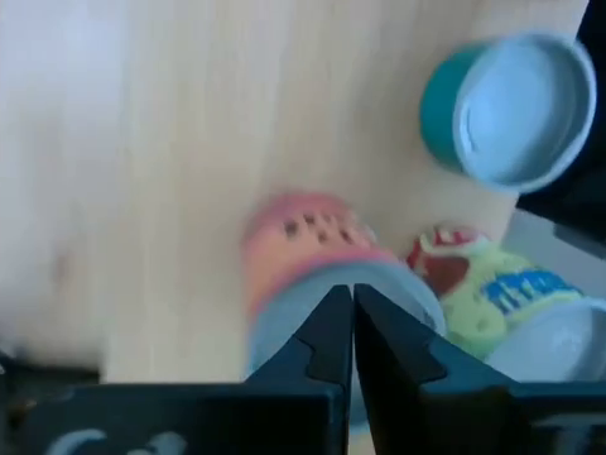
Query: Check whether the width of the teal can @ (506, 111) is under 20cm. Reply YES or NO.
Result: YES.
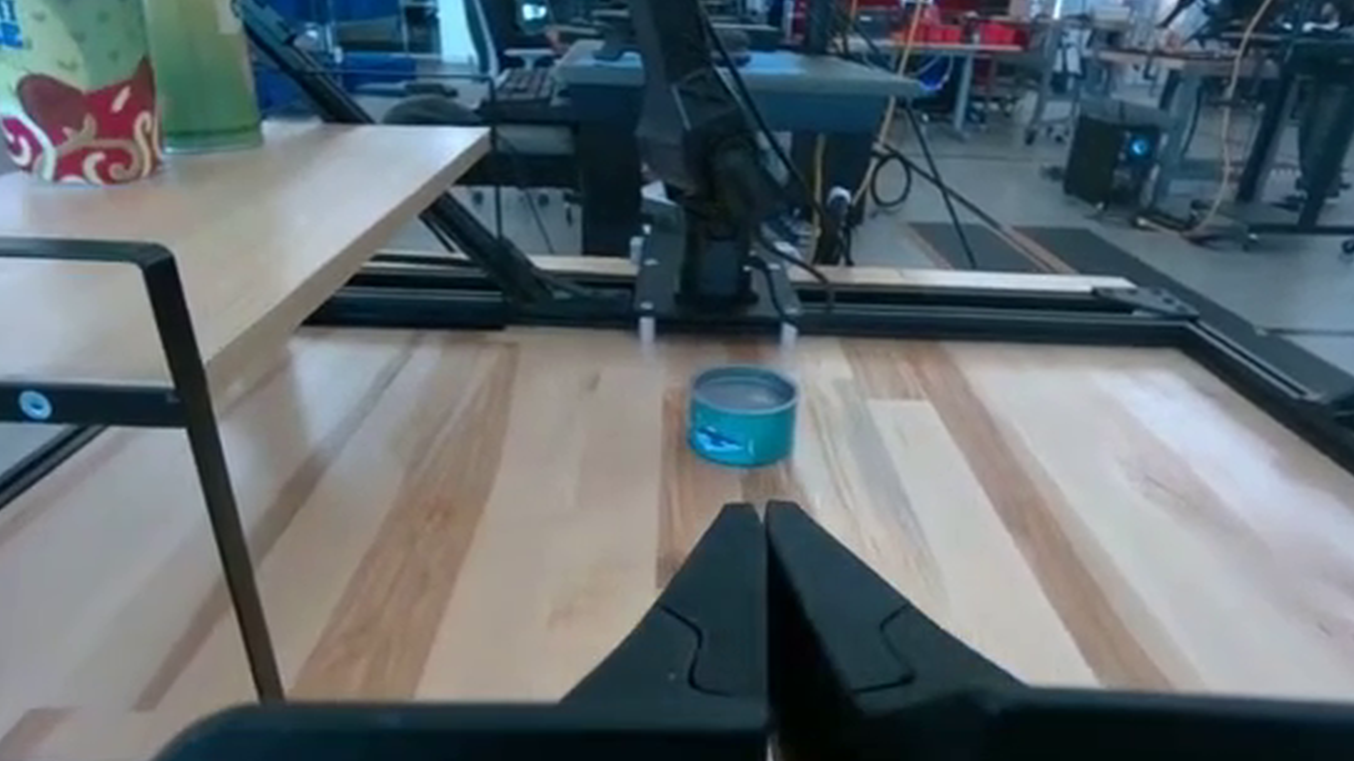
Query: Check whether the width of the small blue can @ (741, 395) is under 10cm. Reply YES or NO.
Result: YES.
